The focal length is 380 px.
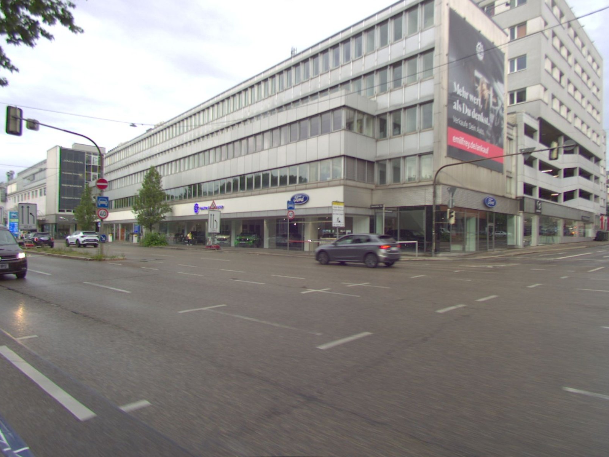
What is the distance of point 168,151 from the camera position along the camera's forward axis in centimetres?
5922

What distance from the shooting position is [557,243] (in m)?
42.5

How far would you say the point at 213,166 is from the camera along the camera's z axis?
4078 centimetres

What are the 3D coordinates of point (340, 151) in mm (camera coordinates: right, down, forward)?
(2548, -5370, 27469)

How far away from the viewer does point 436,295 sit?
8953 mm

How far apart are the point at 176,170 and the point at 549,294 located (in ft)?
151

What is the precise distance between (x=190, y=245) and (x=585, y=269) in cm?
3780

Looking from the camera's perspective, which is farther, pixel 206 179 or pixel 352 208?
pixel 206 179

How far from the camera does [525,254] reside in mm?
29001

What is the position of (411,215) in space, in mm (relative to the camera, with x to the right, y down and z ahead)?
(8582, -990, 30985)

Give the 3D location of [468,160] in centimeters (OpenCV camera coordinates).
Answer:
(1024, -411, 2415)

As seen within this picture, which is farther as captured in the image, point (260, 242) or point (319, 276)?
point (260, 242)

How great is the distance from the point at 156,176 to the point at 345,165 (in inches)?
1126

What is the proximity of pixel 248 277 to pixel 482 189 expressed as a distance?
24.3m

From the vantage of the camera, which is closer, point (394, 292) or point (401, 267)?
point (394, 292)

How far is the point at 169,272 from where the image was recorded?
45.5 ft

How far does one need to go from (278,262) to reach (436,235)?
11989mm

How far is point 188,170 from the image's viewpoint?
150 feet

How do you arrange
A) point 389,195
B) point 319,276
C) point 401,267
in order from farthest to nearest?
point 389,195 → point 401,267 → point 319,276

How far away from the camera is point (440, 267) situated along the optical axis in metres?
16.9

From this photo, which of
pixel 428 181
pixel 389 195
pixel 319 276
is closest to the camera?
pixel 319 276

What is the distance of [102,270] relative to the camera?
571 inches

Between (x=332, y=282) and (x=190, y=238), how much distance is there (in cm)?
3654
